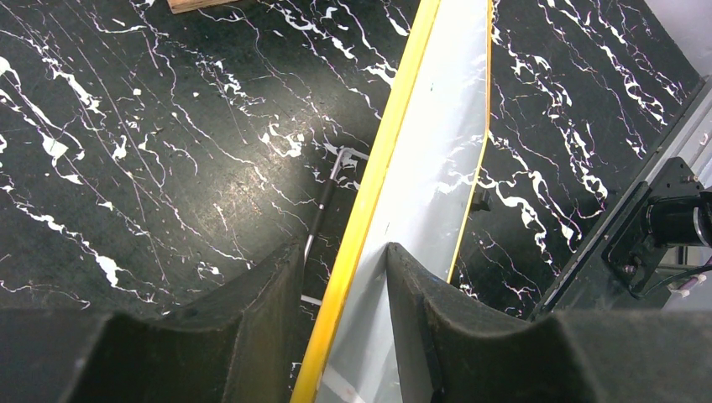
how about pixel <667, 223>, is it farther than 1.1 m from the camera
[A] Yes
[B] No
B
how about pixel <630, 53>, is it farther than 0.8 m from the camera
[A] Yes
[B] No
B
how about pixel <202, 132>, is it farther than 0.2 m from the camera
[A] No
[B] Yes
B
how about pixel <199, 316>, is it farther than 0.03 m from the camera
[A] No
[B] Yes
B
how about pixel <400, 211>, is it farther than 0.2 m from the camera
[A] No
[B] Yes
A
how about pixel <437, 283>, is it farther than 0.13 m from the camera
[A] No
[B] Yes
A
